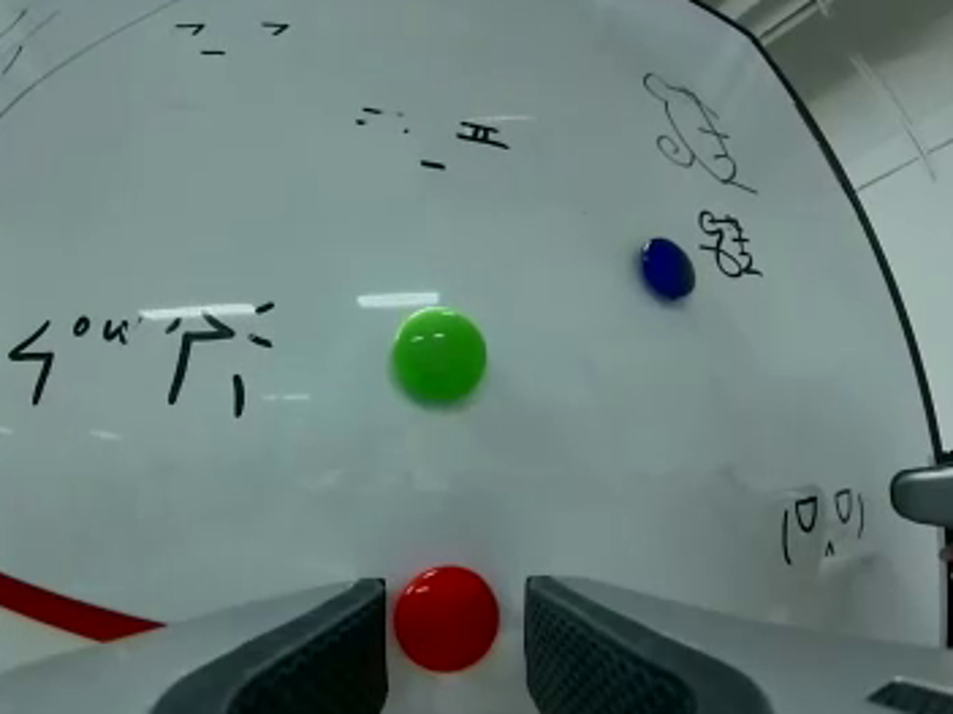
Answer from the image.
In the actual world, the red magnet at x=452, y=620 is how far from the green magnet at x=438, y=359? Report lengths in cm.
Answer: 7.7
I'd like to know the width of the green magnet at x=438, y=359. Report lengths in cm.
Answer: 3.1
